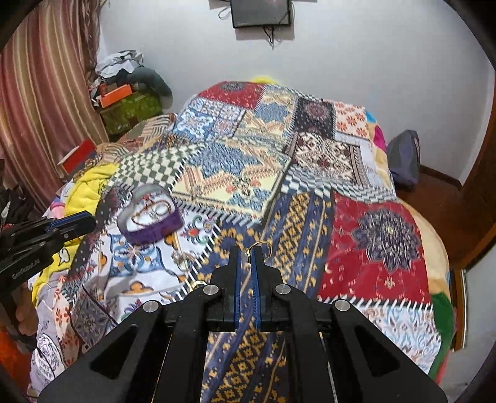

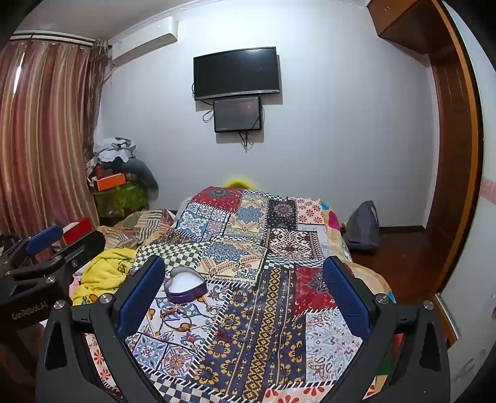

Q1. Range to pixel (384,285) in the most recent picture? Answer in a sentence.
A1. Pixel (384,285) in the most recent picture has a depth from the camera of 14.9 inches.

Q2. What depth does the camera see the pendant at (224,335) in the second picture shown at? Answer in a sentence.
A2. The distance from the camera to the pendant at (224,335) in the second picture shown is 12.1 inches.

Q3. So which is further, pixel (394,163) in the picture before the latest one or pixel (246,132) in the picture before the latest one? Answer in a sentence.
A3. Measured from the camera, the farther of pixel (394,163) in the picture before the latest one and pixel (246,132) in the picture before the latest one is pixel (394,163) in the picture before the latest one.

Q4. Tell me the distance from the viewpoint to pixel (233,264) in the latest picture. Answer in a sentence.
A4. The estimated depth of pixel (233,264) in the latest picture from the camera is 19.3 inches.

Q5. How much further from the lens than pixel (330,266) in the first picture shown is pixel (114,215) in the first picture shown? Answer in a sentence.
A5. The distance from the camera to pixel (114,215) in the first picture shown exceeds that to pixel (330,266) in the first picture shown by 3.6 inches.

